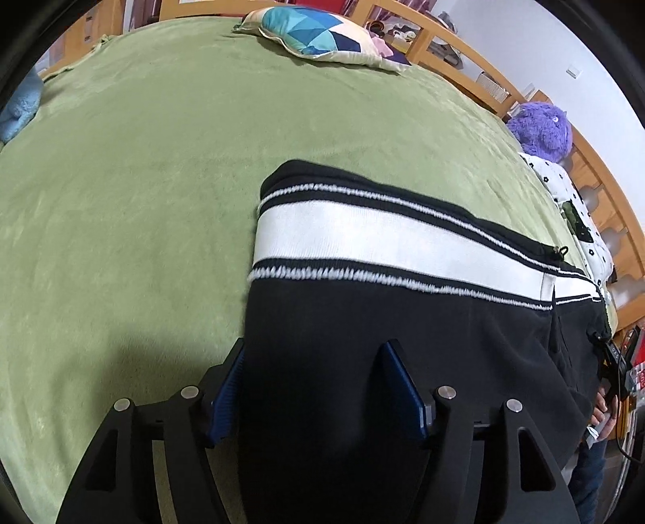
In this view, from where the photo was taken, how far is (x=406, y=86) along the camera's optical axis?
416 mm

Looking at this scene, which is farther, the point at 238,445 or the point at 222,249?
the point at 222,249

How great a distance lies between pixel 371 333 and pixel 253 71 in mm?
358

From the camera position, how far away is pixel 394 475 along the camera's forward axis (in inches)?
3.38

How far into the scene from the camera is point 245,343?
0.105 metres

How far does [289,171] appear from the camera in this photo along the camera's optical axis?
0.433 feet

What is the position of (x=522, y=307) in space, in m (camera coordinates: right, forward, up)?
(0.186, 0.171, -0.025)

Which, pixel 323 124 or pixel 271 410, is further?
pixel 323 124

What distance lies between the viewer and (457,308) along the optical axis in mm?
145

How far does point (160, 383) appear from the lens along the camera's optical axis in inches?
3.39

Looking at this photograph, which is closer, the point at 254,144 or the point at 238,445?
the point at 238,445

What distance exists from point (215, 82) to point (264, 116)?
0.372ft

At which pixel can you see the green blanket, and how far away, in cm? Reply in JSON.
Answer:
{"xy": [141, 181], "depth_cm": 12.5}

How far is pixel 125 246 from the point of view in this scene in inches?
4.15

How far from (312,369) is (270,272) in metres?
0.049

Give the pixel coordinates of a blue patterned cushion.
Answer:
[315, 30]

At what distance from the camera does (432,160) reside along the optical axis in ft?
0.834

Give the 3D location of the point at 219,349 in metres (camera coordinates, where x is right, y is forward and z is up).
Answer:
(-0.044, 0.101, -0.031)

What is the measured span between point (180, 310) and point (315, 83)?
336mm
